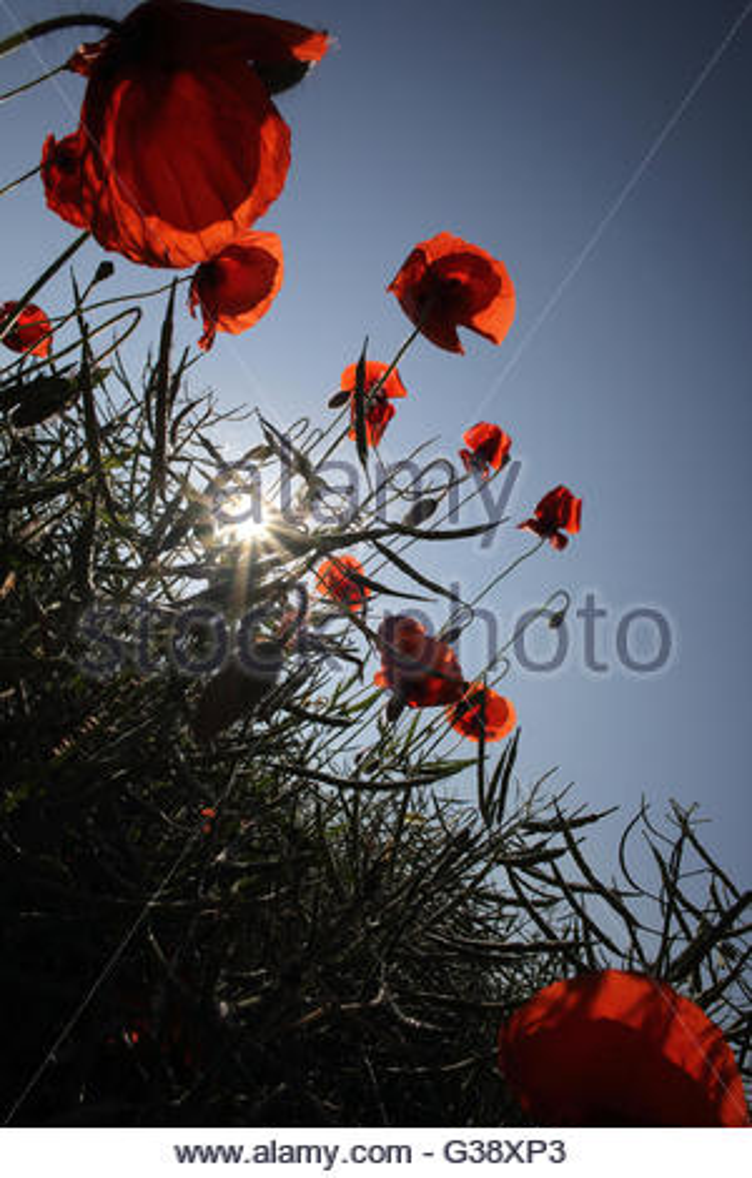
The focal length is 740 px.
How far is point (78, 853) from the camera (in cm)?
21.6
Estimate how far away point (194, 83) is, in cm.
19.4
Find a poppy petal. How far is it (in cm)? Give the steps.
Position in the image: (181, 161)
Opposite edges: (91, 221), (271, 104)
Size in the image = √((271 − 91)² + (221 − 104)²) = 215 px
Physical size ≈ 5.8 cm
Depth = focal length × physical size ÷ size in the image = 740 × 5.8 ÷ 215 = 20.0 cm
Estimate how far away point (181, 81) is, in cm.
19.4
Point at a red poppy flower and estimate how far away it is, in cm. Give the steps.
Position in the image: (454, 291)
Opposite edges: (402, 266), (512, 319)
Size in the image = √((512 − 402)² + (319 − 266)²) = 122 px
Physical size ≈ 7.0 cm
Depth = focal length × physical size ÷ size in the image = 740 × 7.0 ÷ 122 = 42.5 cm
